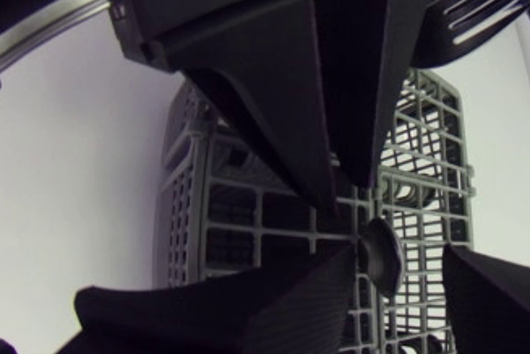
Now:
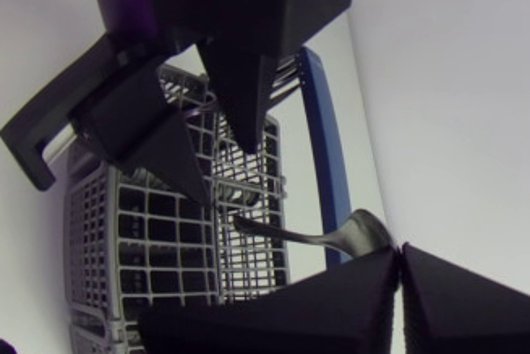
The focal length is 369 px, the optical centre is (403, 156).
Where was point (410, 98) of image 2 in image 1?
out of view
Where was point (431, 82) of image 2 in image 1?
out of view
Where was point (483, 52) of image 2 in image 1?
out of view
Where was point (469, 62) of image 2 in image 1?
out of view
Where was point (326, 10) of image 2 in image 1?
moved
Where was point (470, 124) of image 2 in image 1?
out of view
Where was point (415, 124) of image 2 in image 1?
out of view
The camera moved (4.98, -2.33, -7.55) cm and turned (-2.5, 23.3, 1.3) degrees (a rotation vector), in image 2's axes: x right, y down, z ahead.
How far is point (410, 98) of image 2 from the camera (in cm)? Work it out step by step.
In image 1: out of view, so can't triangulate
Depth by eye: about 76.2 cm
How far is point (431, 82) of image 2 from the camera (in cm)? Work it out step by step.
In image 1: out of view, so can't triangulate
Depth by eye: about 74.7 cm
